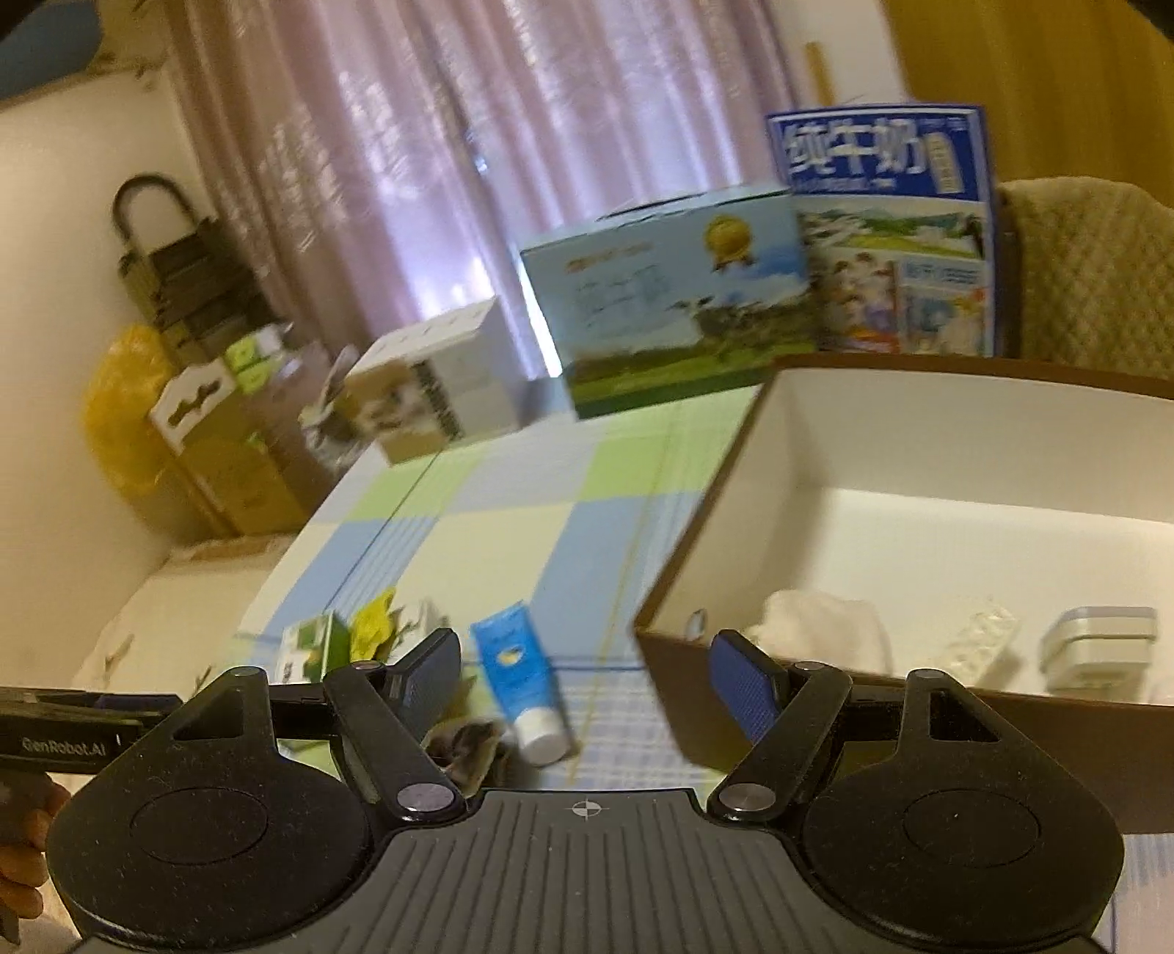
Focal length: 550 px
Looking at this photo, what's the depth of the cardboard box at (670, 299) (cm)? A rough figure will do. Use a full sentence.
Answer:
Relative to the camera, the cardboard box at (670, 299) sits at a depth of 52 cm.
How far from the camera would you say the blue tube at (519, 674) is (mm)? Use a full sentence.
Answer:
Relative to the camera, the blue tube at (519, 674) sits at a depth of 349 mm.
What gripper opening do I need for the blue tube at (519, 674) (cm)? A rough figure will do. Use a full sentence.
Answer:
The real width of the blue tube at (519, 674) is roughly 4 cm.
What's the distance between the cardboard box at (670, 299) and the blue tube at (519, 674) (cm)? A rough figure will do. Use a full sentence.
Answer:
The estimated distance from the blue tube at (519, 674) to the cardboard box at (670, 299) is 38 cm.
